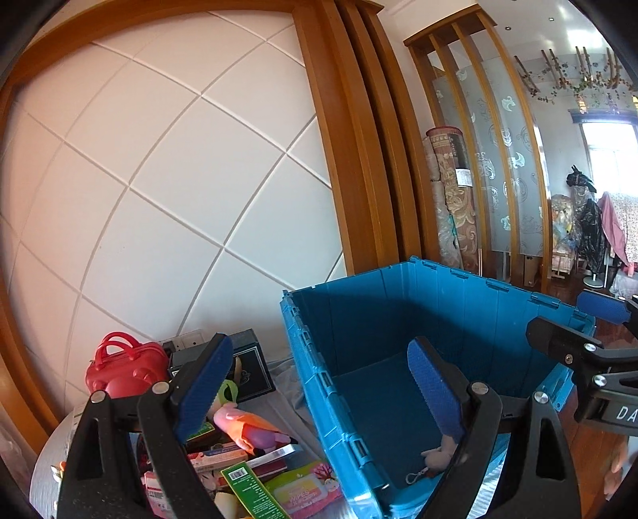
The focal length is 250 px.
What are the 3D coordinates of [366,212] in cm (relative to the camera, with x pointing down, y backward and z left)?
(-21.6, -89.4, -18.3)

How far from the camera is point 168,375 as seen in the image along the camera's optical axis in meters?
0.535

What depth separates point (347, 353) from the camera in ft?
2.245

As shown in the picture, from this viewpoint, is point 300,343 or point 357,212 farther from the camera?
point 357,212

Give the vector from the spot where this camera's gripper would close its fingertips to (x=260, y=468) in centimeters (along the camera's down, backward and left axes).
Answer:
(34.8, -22.1, 10.9)

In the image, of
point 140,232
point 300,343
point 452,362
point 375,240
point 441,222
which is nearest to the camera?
point 300,343

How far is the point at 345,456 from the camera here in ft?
0.544

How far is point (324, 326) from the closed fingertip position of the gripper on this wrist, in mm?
544

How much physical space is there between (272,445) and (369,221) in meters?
0.793

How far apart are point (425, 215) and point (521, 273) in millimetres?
793

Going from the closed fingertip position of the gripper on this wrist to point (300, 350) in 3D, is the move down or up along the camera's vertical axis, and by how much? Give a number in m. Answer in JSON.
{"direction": "down", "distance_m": 0.093}

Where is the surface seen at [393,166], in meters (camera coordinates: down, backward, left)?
(-0.417, -0.891, -0.306)

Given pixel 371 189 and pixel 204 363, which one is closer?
pixel 204 363

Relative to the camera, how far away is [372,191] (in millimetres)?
862

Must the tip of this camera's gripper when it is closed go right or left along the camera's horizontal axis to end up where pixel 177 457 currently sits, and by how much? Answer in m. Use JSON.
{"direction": "left", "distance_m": 0.037}

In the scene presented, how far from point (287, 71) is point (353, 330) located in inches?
40.66

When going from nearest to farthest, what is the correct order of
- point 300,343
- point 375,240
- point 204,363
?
point 204,363
point 300,343
point 375,240

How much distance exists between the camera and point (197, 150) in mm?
697

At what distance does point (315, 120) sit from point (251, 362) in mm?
909

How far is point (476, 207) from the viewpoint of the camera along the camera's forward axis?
1.122m

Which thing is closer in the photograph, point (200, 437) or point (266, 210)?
point (200, 437)

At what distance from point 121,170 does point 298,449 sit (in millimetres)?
947

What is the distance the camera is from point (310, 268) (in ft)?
3.098

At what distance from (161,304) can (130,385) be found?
0.318 meters

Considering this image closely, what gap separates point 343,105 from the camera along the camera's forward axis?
795 mm

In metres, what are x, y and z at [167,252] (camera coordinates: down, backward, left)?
(-0.060, -0.704, 0.497)

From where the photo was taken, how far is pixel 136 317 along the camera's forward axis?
0.670 metres
